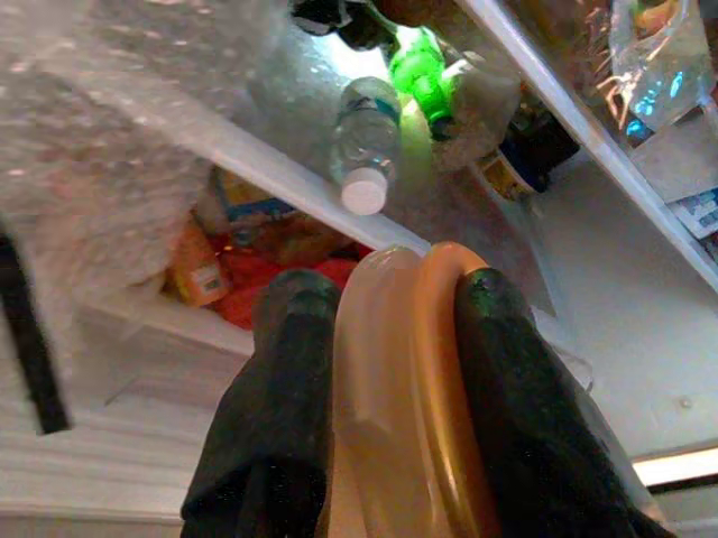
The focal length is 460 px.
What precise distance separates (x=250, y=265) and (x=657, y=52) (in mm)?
365

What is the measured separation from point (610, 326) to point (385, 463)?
52.3 centimetres

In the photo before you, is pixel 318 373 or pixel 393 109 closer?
pixel 318 373

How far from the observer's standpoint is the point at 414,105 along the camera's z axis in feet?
1.699

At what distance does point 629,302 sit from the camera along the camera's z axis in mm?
502

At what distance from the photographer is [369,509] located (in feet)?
0.223

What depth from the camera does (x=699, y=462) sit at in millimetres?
421

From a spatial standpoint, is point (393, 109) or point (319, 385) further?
point (393, 109)

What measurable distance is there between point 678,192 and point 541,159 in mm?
306

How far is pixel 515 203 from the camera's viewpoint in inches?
24.64

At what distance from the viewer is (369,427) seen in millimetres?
69

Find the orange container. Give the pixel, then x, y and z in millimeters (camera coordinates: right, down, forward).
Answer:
[398,382], at (6, 18, 71)

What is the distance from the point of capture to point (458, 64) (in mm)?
523

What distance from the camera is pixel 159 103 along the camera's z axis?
176 millimetres

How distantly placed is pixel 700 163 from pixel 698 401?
0.260 m

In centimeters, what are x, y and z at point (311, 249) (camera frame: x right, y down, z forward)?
(-5.1, -1.8, 45.5)

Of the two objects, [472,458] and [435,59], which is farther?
[435,59]

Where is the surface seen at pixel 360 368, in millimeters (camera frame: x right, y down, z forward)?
(0, 17, 76)
